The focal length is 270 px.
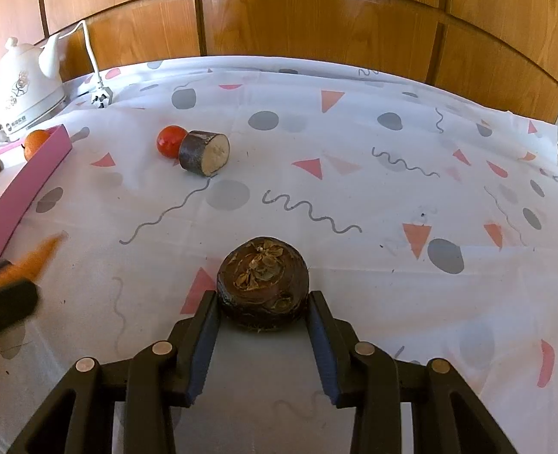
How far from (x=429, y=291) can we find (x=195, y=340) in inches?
4.94

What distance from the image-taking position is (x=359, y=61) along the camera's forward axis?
350 millimetres

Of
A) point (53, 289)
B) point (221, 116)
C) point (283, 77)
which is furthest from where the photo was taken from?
point (283, 77)

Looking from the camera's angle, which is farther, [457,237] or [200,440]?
[457,237]

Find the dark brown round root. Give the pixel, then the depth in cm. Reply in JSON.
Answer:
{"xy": [262, 282], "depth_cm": 10.8}

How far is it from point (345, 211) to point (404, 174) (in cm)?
8.1

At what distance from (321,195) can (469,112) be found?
0.360 meters

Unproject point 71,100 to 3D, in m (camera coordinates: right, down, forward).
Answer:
(-0.398, -0.249, 0.352)

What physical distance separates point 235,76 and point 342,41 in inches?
7.09

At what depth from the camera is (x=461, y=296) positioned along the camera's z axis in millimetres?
129

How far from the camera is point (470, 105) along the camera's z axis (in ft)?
1.090

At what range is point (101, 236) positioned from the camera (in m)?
0.142

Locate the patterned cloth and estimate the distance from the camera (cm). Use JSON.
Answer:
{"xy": [354, 134], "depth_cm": 24.3}

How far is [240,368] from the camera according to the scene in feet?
0.330

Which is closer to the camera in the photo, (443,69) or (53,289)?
(53,289)

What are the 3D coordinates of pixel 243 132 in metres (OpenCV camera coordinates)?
(-0.032, -0.088, 0.235)

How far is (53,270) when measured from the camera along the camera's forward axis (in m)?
0.119

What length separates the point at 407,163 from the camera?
8.58 inches

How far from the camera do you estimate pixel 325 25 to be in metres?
0.314
